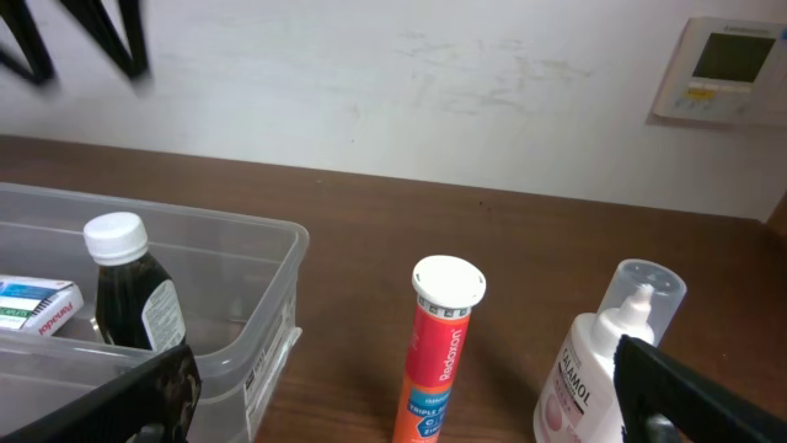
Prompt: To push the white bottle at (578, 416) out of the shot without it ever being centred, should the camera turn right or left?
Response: left

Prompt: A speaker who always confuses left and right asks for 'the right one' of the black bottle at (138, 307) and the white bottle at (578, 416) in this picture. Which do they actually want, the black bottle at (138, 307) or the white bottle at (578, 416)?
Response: the black bottle

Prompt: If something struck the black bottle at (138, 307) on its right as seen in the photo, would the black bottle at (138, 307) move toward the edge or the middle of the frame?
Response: the edge

